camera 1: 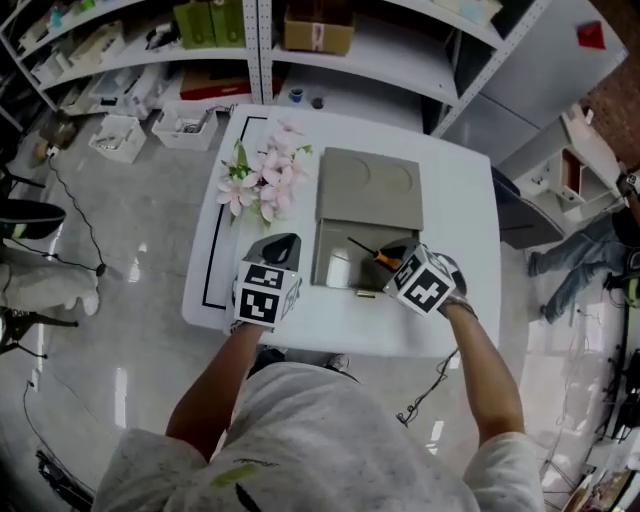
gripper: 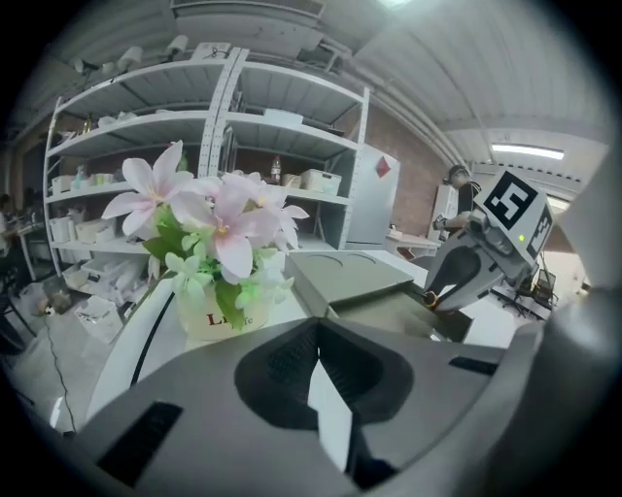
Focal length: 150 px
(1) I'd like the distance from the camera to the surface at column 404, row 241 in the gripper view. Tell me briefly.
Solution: About 1692 millimeters from the camera.
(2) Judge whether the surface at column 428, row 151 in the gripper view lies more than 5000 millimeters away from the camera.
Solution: no
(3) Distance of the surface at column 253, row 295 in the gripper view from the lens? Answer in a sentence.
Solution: It's roughly 100 millimeters from the lens.
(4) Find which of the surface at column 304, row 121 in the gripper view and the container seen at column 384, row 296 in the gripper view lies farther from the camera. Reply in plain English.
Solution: Probably the surface at column 304, row 121 in the gripper view.
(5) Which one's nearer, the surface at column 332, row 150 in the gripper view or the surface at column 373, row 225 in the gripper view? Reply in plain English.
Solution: The surface at column 332, row 150 in the gripper view, by the look of it.
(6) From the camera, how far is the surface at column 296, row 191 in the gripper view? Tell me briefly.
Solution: 909 millimeters from the camera.
